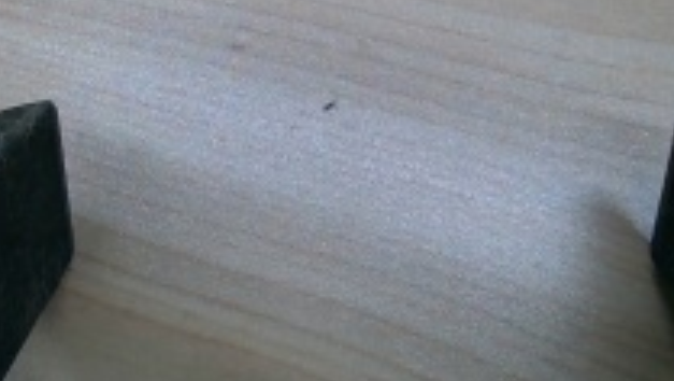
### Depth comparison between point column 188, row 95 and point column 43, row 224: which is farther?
Point column 188, row 95 is the more distant one.

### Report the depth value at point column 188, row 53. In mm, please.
Somewhere near 111 mm.

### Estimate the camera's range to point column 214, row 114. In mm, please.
107 mm, roughly.

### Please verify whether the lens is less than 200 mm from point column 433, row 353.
Yes

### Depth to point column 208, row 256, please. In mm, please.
Somewhere near 99 mm.

